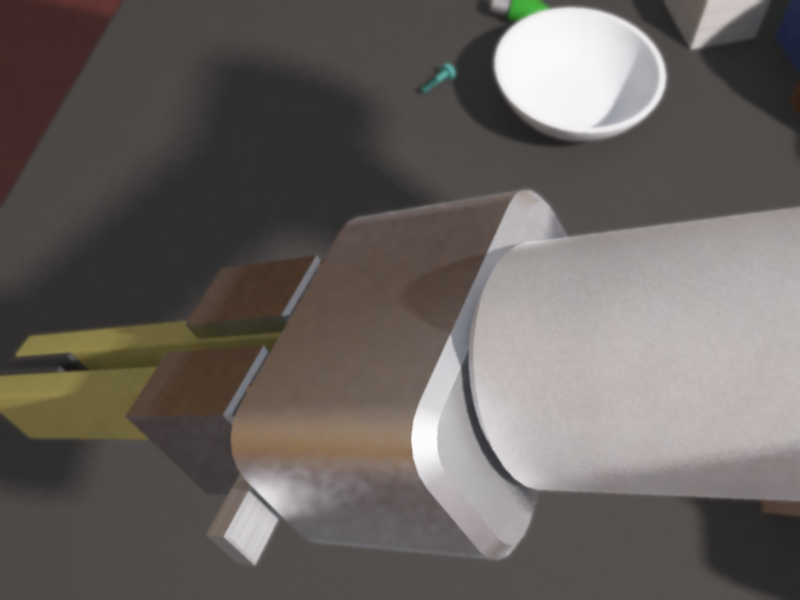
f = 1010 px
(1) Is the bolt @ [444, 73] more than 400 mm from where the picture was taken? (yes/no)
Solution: yes
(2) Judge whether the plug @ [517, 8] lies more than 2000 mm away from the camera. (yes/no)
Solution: no
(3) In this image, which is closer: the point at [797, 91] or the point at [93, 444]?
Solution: the point at [93, 444]
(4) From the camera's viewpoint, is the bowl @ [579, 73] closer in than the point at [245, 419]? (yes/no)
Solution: no
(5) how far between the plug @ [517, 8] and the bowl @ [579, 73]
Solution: ~60 mm
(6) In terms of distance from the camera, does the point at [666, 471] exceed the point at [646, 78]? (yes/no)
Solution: no
